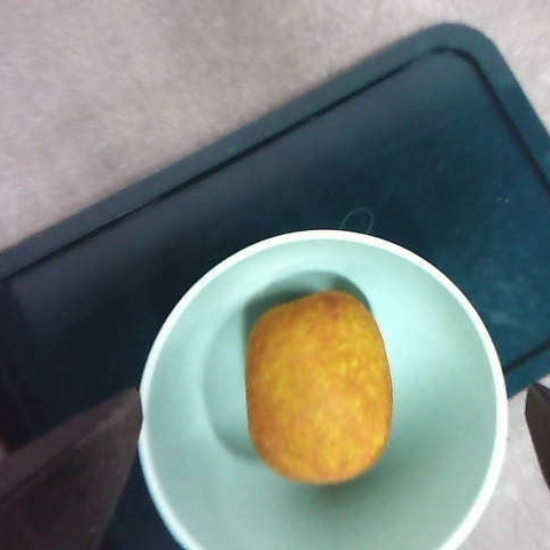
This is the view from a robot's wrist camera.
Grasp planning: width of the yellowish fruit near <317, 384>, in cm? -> 5.6
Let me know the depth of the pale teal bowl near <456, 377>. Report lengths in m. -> 0.195
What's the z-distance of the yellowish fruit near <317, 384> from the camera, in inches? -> 7.4
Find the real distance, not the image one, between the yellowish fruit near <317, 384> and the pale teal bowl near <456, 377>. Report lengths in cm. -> 5.2
